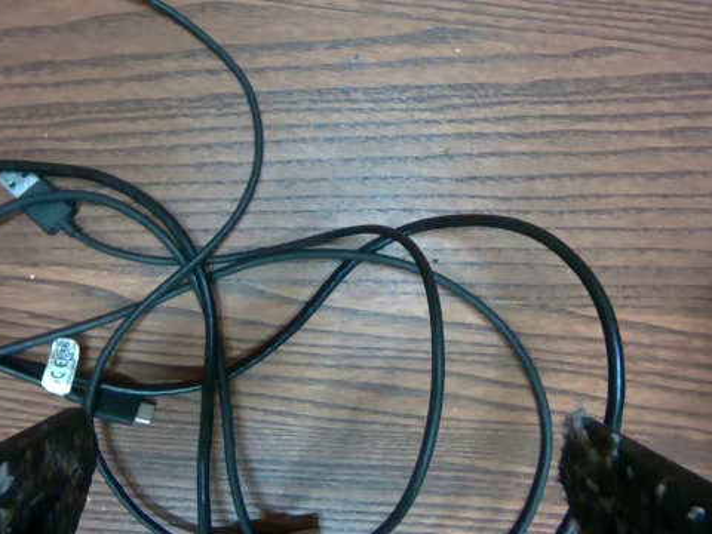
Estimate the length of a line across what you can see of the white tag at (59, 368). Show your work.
Actual size ≈ 2.0 cm
Endpoints: (54, 391), (68, 338)
Size in the image = sqrt((68 - 54)^2 + (391 - 338)^2) = 55 px
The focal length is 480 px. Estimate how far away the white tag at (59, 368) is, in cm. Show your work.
Distance = focal length * actual size / size in the image = 480 * 2.0 / 55 = 17.5 cm
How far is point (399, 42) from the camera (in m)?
0.210
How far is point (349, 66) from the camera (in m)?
0.208
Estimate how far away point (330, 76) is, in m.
0.208
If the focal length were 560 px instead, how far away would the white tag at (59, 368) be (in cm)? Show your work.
Distance = focal length * actual size / size in the image = 560 * 2.0 / 55 = 20.4 cm
